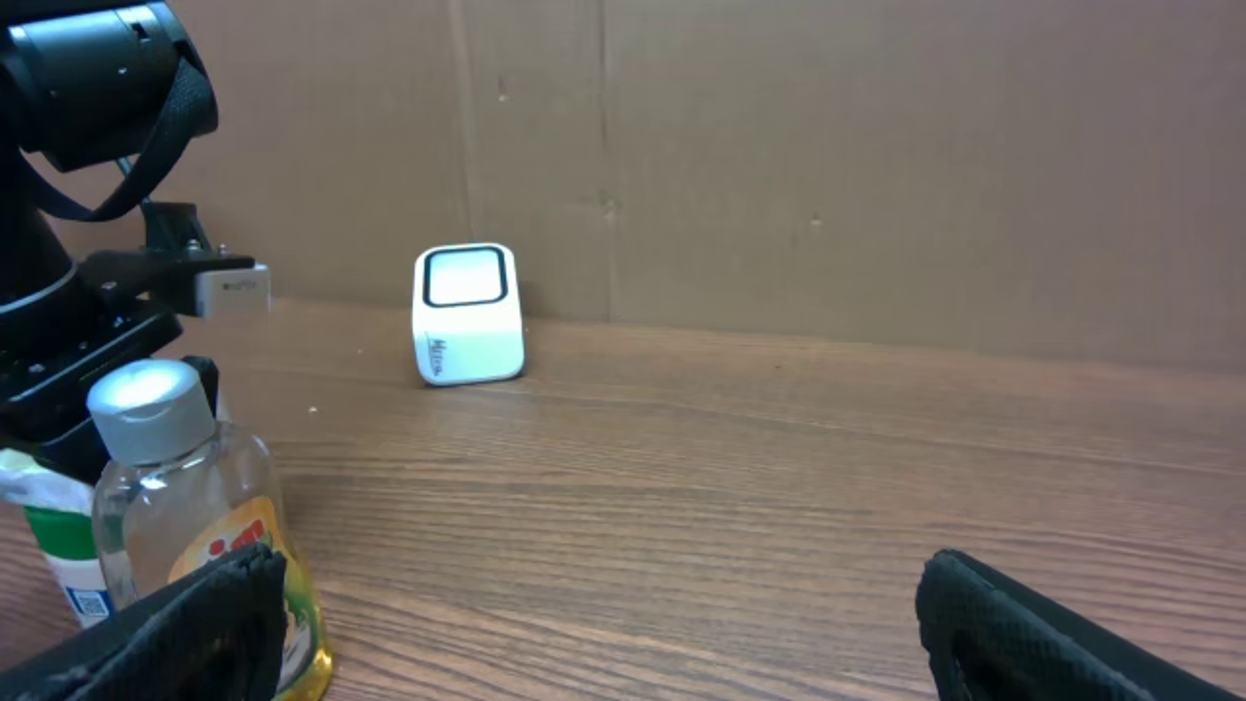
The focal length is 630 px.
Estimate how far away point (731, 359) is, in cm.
57.6
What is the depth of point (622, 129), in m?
0.576
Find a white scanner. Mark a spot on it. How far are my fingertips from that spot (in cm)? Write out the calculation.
Where the fingertips would meet: at (615, 580), depth ≈ 9.5 cm
White scanner: at (464, 298), depth ≈ 53.6 cm
Forward = object depth - fingertip depth = 53.6 - 9.5 = 44.1 cm
Right of the fingertips ≈ -12.9 cm
Down from the fingertips ≈ -7.6 cm
Straight-line distance = √(forward² + right² + down²) = √(44.1² + (-12.9)² + (-7.6)²) = 46.6 cm
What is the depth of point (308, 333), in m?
0.647
